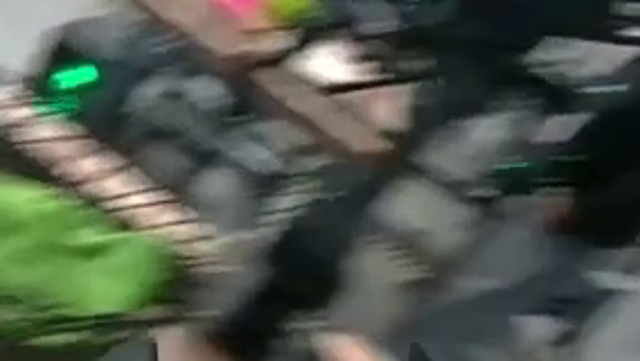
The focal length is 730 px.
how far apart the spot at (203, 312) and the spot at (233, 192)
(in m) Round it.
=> 2.11 meters.
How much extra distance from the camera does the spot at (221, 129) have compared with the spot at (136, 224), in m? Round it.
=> 2.04 meters.
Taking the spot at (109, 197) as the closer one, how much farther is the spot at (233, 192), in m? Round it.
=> 2.06 meters.
